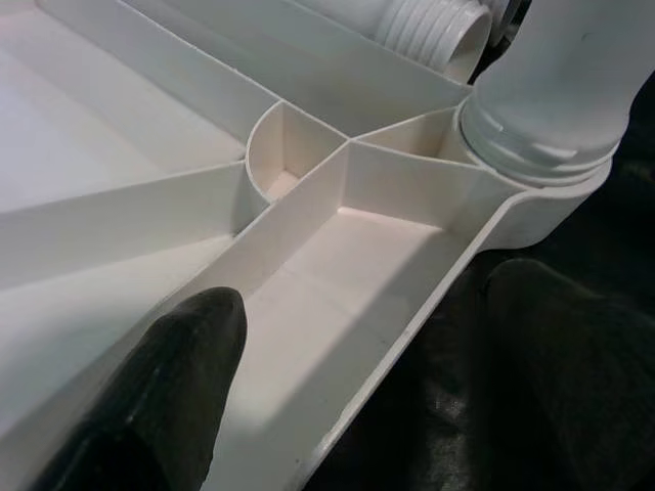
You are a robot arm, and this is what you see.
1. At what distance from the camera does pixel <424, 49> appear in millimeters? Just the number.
180
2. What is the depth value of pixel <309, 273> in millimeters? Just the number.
152
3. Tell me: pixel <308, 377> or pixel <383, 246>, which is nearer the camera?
pixel <308, 377>
